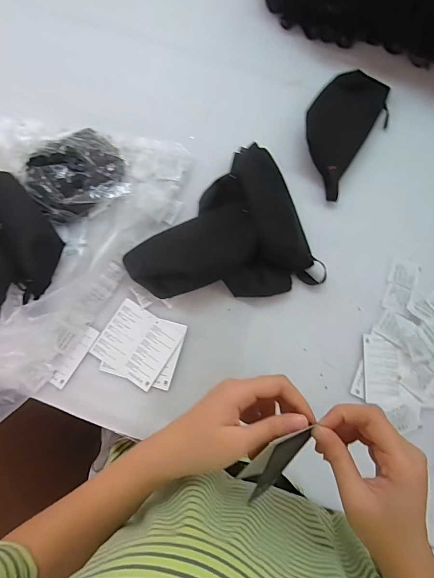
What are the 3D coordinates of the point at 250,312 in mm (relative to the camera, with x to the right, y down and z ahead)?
(46, 33, 486)

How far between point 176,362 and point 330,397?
0.209 m

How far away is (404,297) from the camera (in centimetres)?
48.0

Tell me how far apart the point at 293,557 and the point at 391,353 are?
29.5 centimetres

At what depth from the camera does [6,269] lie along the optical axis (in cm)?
43.5

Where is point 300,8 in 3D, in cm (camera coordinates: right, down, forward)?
(13.8, -46.3, 57.3)

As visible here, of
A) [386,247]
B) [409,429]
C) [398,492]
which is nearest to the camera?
[398,492]

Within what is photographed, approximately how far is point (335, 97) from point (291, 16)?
0.617ft

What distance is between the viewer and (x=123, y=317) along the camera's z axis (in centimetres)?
49.1

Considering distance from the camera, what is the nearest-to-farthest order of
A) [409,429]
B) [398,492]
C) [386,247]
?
[398,492], [409,429], [386,247]

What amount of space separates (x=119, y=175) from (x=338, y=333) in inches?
15.17

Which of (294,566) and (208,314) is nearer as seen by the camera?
(294,566)

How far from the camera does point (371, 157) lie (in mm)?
533

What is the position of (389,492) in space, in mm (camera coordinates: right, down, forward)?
(121, 143, 244)

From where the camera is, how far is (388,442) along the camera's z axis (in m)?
0.247

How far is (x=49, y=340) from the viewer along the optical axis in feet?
1.512

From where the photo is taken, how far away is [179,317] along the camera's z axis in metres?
0.486

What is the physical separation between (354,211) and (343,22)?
0.320m

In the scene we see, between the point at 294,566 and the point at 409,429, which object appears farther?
the point at 409,429

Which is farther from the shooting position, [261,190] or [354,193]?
[354,193]

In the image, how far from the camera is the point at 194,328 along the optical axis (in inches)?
19.00

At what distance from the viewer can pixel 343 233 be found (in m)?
0.508

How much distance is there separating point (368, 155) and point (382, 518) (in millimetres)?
480
